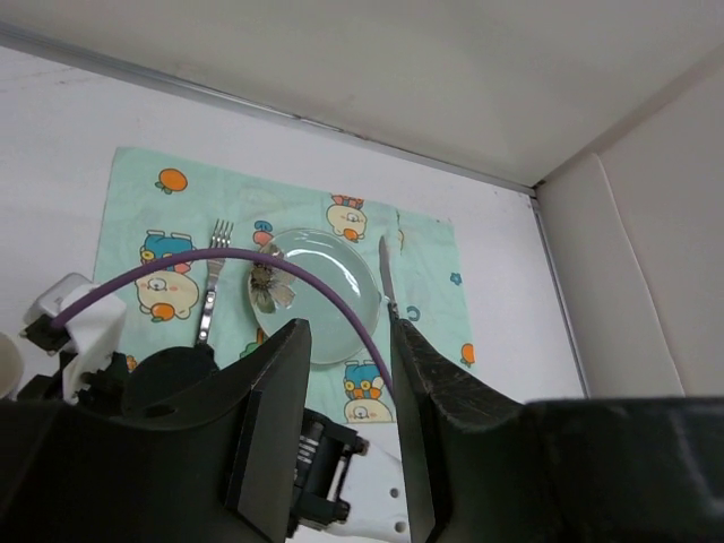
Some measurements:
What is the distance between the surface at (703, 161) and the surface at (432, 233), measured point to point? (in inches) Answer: Estimated: 19.4 in.
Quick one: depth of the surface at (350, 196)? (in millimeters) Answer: Looks like 743 mm.
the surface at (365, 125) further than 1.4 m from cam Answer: No
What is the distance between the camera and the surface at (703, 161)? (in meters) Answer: Around 0.777 m.
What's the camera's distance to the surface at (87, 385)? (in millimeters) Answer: Its depth is about 313 mm.
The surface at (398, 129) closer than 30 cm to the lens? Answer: No
